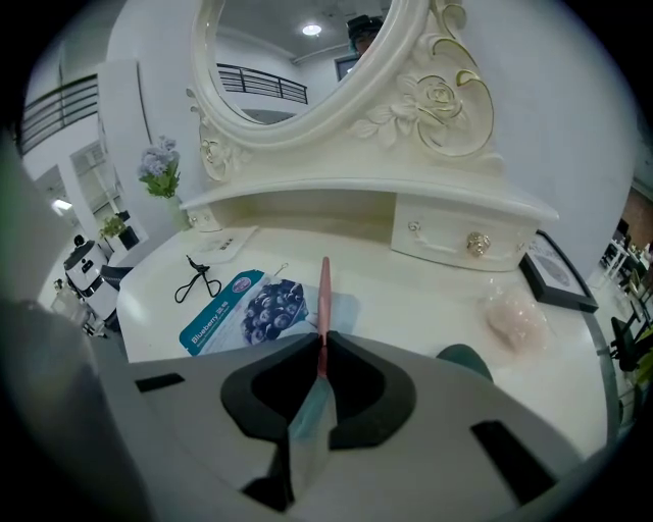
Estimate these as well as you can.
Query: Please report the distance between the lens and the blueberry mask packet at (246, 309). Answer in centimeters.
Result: 13.9 centimeters
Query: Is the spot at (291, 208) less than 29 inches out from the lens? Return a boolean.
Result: True
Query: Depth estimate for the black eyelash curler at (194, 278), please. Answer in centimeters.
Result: 18.9 centimeters
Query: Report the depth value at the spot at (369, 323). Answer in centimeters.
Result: 11.9 centimeters
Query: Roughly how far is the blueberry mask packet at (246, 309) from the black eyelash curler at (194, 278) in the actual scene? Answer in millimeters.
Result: 131 millimeters
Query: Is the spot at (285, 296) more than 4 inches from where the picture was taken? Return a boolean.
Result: True
